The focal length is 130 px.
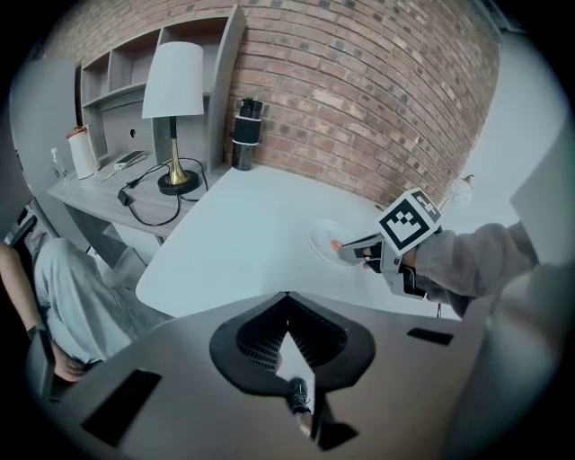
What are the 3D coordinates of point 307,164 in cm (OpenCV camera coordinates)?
(9.4, -28.3, 56.6)

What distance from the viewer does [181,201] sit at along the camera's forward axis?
305 millimetres

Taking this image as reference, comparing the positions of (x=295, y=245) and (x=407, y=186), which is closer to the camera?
(x=295, y=245)

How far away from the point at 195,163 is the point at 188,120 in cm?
18.2

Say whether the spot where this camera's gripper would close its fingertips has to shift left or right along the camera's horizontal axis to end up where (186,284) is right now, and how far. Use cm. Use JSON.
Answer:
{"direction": "left", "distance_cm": 15.7}

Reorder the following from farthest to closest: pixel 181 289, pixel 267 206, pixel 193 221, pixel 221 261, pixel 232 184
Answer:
pixel 232 184 > pixel 267 206 > pixel 193 221 > pixel 221 261 > pixel 181 289

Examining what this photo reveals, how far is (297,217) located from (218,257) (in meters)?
0.217

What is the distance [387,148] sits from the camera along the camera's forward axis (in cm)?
48.1

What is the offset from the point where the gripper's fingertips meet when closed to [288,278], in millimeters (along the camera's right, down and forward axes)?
(-4, 32, 115)

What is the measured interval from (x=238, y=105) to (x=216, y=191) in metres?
0.376

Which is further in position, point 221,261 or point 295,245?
point 295,245

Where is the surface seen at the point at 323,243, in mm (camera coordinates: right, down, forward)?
(87, 34, 307)

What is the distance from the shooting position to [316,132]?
0.470 m

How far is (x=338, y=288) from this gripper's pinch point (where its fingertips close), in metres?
0.161

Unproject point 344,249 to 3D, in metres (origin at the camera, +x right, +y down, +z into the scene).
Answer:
(0.119, 0.043, 0.264)

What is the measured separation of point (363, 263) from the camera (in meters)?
0.294

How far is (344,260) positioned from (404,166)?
2.167ft

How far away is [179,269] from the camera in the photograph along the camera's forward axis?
0.583ft

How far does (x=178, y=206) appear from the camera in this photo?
28.8cm

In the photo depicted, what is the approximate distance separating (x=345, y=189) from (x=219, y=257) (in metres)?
0.638

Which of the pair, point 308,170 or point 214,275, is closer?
point 214,275

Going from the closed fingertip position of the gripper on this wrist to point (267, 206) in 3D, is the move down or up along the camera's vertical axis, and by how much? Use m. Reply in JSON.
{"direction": "up", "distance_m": 0.114}

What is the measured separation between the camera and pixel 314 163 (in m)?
0.561

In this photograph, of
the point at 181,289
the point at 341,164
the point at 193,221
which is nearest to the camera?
the point at 181,289

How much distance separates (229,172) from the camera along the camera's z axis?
444mm

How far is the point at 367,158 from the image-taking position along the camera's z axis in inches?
20.70

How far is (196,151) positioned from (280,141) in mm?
362
